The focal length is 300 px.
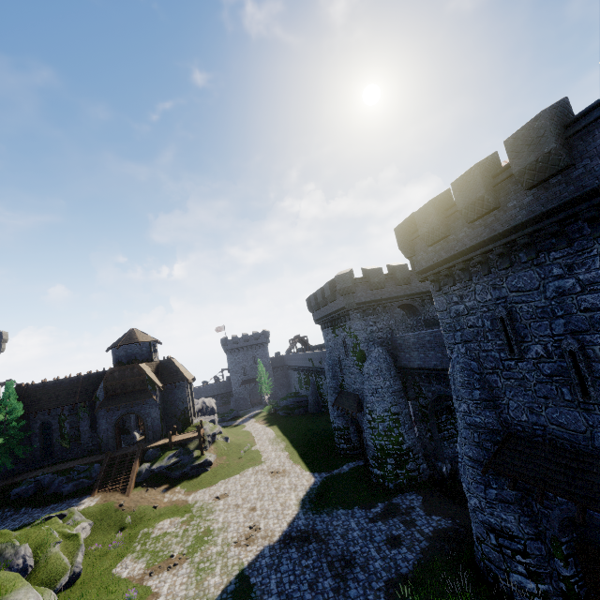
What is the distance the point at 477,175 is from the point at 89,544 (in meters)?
32.6

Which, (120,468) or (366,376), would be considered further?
(120,468)

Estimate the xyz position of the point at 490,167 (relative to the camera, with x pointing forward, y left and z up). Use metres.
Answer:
(11.26, -7.16, 4.98)

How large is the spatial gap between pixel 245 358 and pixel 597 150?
2757 inches

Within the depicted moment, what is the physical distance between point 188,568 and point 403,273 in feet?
83.5

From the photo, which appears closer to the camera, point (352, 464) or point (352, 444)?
point (352, 464)

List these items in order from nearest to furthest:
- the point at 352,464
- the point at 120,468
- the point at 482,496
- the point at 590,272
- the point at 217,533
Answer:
the point at 590,272
the point at 482,496
the point at 217,533
the point at 352,464
the point at 120,468

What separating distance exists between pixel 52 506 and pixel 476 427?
111 feet

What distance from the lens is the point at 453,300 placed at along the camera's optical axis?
47.8 feet

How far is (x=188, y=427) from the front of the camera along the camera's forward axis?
37.2 metres

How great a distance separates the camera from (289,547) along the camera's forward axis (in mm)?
17625

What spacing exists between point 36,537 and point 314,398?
38.1m

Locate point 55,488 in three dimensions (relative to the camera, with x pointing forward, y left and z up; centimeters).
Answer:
(2764, 2250, -1740)

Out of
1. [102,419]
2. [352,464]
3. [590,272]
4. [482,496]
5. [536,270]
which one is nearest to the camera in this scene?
[590,272]

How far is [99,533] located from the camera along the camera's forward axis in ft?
73.5

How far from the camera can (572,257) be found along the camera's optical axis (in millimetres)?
9469

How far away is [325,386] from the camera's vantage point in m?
47.2

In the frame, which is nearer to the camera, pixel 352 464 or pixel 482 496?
pixel 482 496

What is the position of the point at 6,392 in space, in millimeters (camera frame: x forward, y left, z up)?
(32062, 31411, -9869)

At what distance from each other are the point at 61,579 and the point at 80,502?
10.1 metres

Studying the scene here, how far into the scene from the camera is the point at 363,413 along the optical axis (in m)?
27.0

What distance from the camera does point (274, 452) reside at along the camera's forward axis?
114 ft

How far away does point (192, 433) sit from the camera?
114 feet
